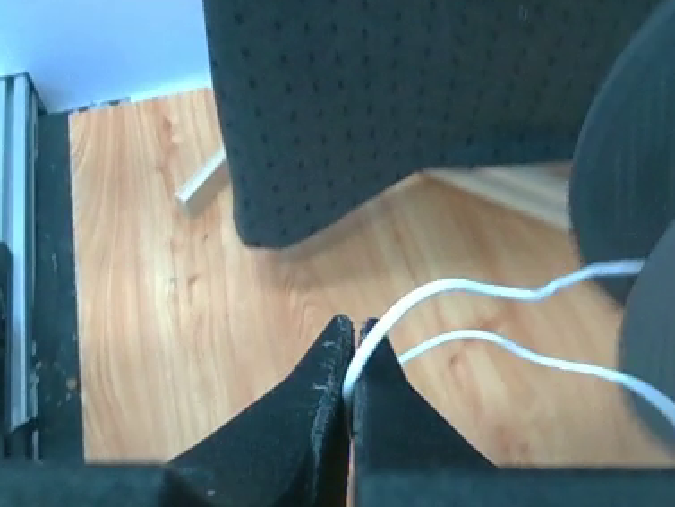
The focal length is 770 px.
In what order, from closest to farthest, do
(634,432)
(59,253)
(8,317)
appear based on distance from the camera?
1. (634,432)
2. (8,317)
3. (59,253)

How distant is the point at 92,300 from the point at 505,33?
0.362 m

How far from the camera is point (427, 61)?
496 millimetres

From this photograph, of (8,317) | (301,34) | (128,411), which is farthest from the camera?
(8,317)

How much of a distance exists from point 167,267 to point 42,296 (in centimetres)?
10.0

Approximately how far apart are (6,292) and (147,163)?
0.521ft

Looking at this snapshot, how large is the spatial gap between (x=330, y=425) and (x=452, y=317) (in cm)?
48.2

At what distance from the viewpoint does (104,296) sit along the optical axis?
0.601m

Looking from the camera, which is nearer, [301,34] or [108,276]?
[301,34]

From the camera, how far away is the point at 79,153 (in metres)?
0.694

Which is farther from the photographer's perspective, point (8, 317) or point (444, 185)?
point (444, 185)

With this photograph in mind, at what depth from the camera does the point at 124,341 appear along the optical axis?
0.575 m

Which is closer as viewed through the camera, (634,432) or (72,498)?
(72,498)

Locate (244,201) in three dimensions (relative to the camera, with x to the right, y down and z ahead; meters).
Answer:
(-0.061, -0.035, 0.522)

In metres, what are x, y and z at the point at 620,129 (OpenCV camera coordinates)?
(0.082, -0.036, 0.216)

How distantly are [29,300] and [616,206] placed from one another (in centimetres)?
50.4

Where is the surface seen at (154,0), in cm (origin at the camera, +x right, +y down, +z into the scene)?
(-17.1, -23.8, 72.9)

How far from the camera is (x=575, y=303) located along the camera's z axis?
1.854ft

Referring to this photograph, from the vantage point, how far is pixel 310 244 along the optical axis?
2.020 ft

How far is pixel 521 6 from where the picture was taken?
438 millimetres

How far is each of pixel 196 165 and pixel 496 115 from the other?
268mm

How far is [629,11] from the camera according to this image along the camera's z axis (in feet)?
1.522

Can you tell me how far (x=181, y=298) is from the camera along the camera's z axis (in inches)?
23.39
